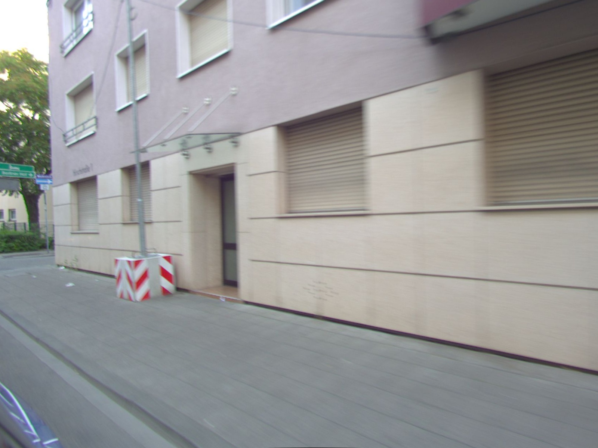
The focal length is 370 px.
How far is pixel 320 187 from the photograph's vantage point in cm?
527

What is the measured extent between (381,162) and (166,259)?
16.2ft

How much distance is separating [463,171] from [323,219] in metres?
1.89

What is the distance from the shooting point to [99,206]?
11258 millimetres

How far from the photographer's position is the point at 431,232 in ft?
12.8

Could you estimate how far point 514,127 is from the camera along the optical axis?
11.7 ft

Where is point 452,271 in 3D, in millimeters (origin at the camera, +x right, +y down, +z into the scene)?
(1579, 470, 3756)

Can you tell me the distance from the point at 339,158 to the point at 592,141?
275cm

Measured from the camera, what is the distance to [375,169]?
4.35 metres

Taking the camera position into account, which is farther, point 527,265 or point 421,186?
point 421,186

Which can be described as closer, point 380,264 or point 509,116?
point 509,116

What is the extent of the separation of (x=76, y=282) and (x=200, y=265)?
4.52 metres

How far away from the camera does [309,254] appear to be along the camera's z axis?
515cm

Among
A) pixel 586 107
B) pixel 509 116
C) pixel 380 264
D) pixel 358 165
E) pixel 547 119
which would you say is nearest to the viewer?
pixel 586 107

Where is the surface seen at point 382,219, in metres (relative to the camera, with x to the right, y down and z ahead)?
(0.97, -0.05, 4.32)

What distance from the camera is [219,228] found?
25.0 ft

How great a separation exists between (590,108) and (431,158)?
1.40m

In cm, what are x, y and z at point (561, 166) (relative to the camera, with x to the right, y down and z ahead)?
(242, -52, 332)

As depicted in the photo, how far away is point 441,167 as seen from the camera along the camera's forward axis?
378cm

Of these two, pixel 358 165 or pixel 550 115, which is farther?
pixel 358 165

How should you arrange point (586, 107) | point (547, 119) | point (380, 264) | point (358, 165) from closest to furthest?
point (586, 107) → point (547, 119) → point (380, 264) → point (358, 165)

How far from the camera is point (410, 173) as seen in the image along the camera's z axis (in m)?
4.07

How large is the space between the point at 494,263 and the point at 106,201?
32.0 ft
